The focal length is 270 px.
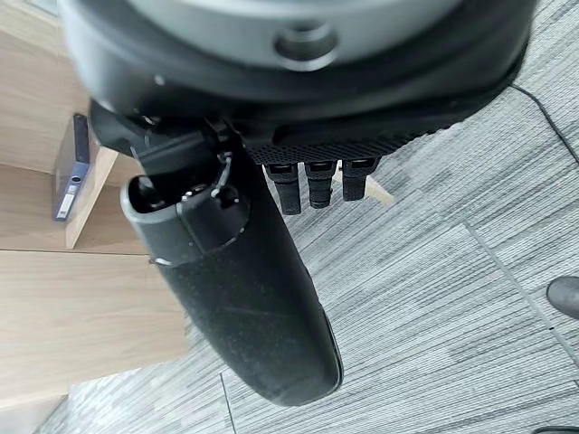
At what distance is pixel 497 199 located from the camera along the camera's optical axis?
21.14 inches

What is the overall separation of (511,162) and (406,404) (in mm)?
546

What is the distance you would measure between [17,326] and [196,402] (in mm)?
702

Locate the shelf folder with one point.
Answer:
(73, 168)

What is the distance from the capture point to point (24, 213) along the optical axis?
914mm

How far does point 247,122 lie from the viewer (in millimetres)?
60

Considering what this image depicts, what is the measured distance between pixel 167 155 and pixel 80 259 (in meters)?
1.135

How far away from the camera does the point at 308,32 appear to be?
45mm

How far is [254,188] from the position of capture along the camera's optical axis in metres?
0.069

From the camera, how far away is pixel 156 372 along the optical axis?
142.2 cm

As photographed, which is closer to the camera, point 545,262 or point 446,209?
point 545,262

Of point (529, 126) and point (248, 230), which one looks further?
point (529, 126)

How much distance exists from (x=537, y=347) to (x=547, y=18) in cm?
60.4

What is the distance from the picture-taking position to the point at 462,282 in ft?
1.839

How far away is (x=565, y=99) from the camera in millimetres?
479

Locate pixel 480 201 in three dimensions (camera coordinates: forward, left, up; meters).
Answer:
(0.554, -0.389, 0.051)

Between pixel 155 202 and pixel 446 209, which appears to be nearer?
pixel 155 202

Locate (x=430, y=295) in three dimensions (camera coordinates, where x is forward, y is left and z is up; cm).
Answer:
(59.6, -30.9, -14.9)
